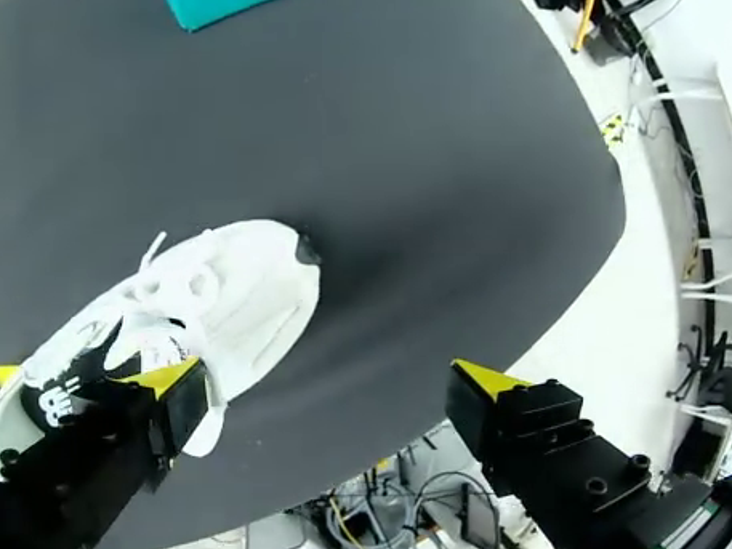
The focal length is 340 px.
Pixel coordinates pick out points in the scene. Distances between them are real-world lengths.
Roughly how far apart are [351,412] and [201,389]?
0.180 m

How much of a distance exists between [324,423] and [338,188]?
188 mm

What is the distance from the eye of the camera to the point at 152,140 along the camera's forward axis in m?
0.206

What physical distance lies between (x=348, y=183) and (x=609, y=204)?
336 mm

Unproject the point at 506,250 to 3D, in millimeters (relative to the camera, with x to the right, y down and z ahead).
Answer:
(130, -20, 294)

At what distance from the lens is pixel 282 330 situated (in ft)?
0.658

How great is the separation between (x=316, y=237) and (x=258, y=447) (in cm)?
17.9

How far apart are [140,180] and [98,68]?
0.123 metres

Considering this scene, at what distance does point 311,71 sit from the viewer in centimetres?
23.4

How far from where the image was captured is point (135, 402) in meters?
0.065

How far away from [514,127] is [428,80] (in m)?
0.100

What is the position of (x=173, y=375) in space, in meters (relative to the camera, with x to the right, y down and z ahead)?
(-0.059, 0.033, 0.091)

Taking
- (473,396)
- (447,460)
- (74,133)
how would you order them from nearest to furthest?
(473,396)
(74,133)
(447,460)

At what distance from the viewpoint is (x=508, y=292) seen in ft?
0.979

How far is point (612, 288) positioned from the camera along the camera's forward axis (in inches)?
57.33

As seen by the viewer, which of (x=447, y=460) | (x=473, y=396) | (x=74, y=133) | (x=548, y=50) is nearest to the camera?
(x=473, y=396)

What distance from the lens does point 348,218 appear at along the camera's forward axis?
25.1cm

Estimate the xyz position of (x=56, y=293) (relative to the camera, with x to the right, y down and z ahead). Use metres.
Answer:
(-0.248, 0.023, 0.190)

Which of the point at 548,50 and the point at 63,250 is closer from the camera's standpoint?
the point at 63,250

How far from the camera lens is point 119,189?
0.661ft

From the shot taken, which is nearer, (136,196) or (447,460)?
(136,196)

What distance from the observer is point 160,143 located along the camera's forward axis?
0.208m

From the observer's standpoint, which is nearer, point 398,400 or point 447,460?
point 398,400
